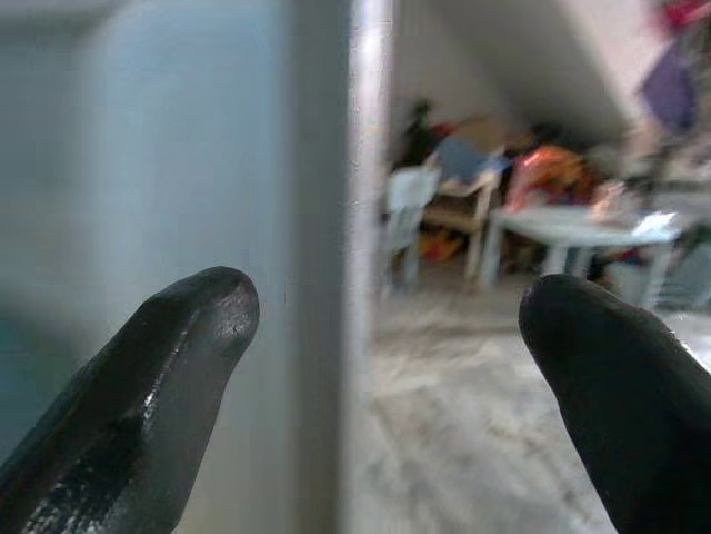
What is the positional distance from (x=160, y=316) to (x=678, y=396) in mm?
76

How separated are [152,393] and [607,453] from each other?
2.83 inches

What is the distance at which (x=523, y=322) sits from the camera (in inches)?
4.14

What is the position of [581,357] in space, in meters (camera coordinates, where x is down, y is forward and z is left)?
(0.017, 0.082, -0.040)

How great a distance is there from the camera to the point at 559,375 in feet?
0.294

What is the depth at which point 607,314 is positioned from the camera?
0.080m

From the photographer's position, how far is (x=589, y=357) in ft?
0.264

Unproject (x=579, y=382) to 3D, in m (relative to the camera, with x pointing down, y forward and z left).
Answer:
(0.021, 0.082, -0.040)

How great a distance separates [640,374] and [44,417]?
8.4 centimetres

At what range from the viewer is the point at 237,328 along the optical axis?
0.299 feet

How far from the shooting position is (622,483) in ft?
0.233

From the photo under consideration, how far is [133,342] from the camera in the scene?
6.5 centimetres

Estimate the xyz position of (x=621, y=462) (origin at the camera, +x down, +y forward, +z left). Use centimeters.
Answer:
(3.1, 7.1, -4.1)

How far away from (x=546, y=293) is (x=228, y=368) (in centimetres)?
6.8

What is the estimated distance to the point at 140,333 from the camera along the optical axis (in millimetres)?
66

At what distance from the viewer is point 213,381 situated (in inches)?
3.00
